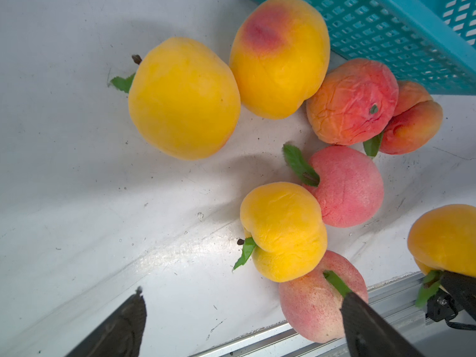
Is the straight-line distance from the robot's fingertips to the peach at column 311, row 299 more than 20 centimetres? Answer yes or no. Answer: no
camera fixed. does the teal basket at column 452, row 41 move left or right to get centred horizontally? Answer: left
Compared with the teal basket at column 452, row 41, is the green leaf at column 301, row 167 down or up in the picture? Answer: down
